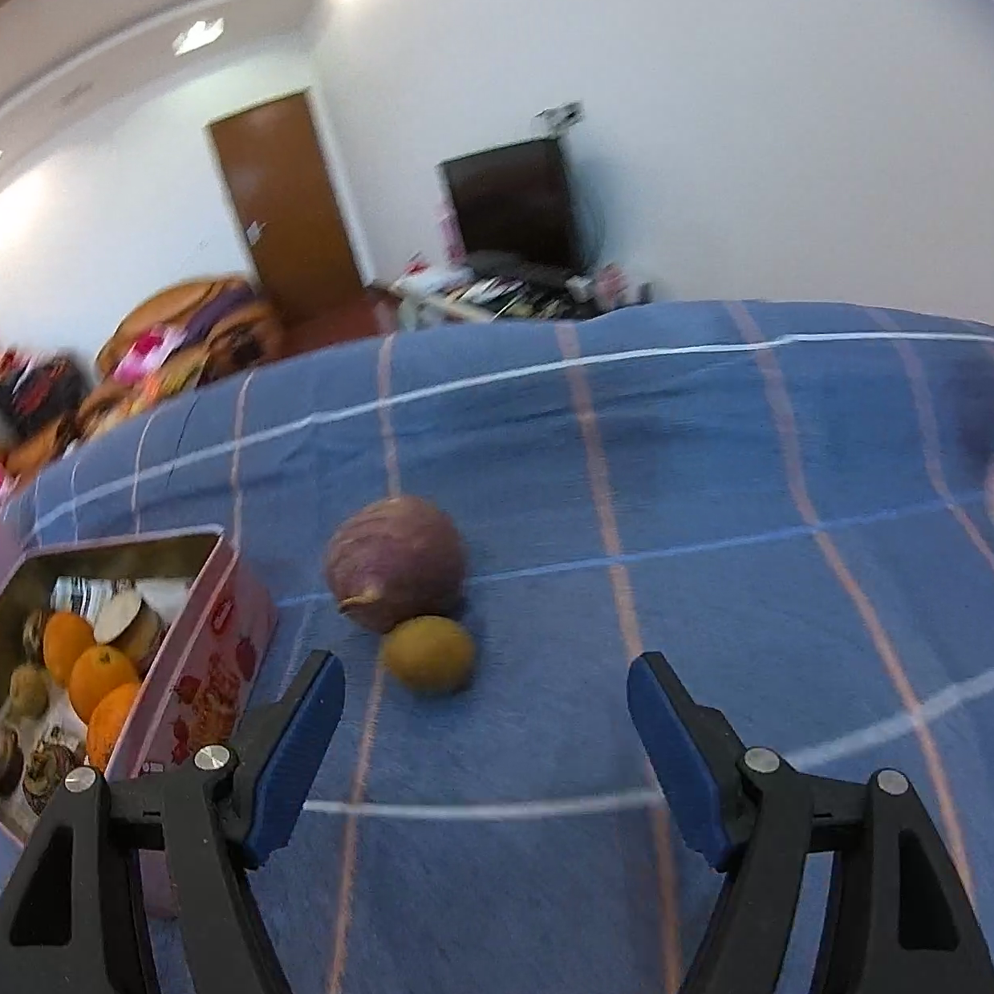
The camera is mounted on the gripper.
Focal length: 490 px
the kiwi at 430,655 how wide
Roughly is fine. Say it as you would aloud. Answer: Three centimetres
What's the z-distance of the orange at 100,669 from the camera? Roughly is fine. Say it as you would aloud. Answer: Fifteen centimetres
Of the kiwi at 430,655 and the television at 510,195, which one is farther from the camera? Answer: The television
